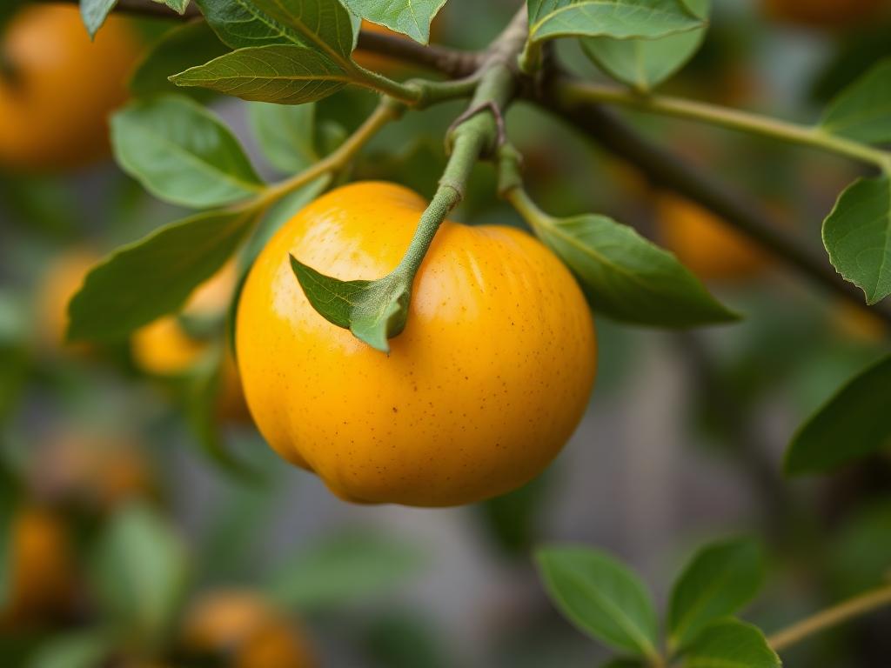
To grasp the ripe fruit on branch at 434,374, what opening width is needed?
A: 31 millimeters B: 110 millimeters C: 72 millimeters D: 47 millimeters
Answer: C
What is the depth value of the ripe fruit on branch at 434,374?
A: 291 millimeters B: 588 millimeters C: 1189 millimeters D: 2405 millimeters
Answer: A
What is the longest dimension of the green leaf at 631,273?
A: 93 millimeters B: 47 millimeters
Answer: B
Quick check: width of the green leaf at 631,273? Use mm.
Answer: 18 millimeters
